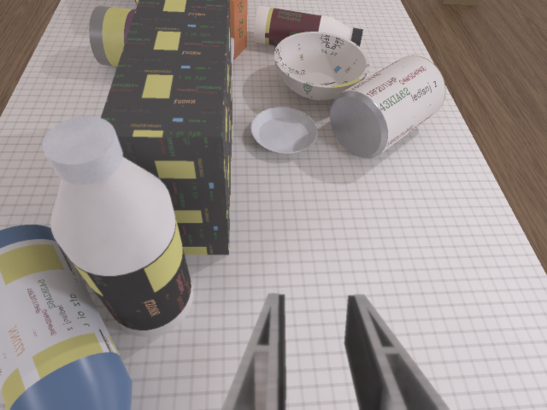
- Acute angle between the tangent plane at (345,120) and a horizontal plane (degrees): 90
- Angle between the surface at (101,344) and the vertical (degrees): 31
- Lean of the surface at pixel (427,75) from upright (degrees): 66
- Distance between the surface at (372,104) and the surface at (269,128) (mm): 120
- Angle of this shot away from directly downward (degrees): 36
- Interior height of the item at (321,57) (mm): 38
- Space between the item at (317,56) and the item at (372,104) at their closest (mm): 6
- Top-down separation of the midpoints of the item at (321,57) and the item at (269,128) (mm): 98
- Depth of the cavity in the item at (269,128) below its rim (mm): 9
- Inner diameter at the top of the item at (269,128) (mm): 71
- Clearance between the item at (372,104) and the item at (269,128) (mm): 15
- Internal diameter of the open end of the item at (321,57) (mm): 104
